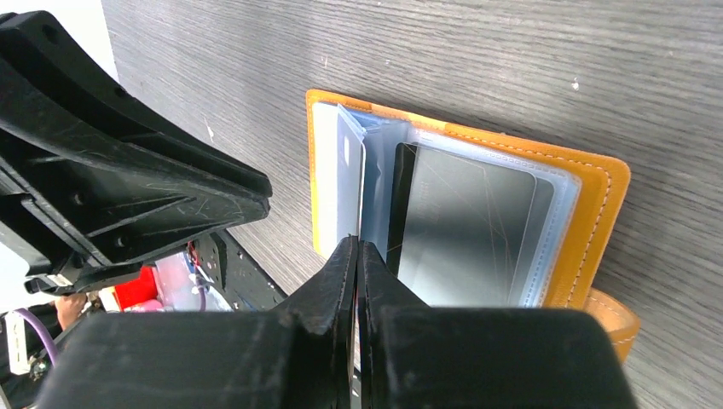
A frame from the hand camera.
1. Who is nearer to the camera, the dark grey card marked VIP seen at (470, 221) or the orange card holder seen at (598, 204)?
Checking the dark grey card marked VIP seen at (470, 221) against the orange card holder seen at (598, 204), the one with less depth is the orange card holder.
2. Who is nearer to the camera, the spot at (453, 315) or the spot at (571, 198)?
Checking the spot at (453, 315) against the spot at (571, 198), the one with less depth is the spot at (453, 315).
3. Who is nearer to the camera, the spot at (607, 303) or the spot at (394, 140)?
Checking the spot at (607, 303) against the spot at (394, 140), the one with less depth is the spot at (607, 303).
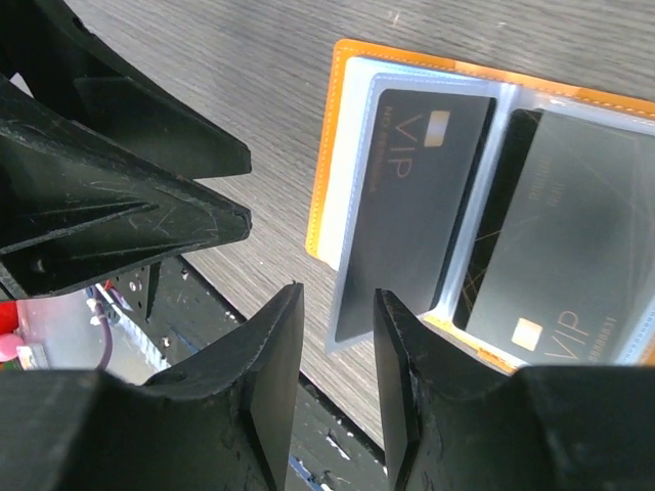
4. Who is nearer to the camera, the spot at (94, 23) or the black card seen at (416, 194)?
Checking the spot at (94, 23) against the black card seen at (416, 194), the one with less depth is the black card seen at (416, 194).
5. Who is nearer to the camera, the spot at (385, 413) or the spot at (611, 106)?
Checking the spot at (385, 413) against the spot at (611, 106), the one with less depth is the spot at (385, 413).
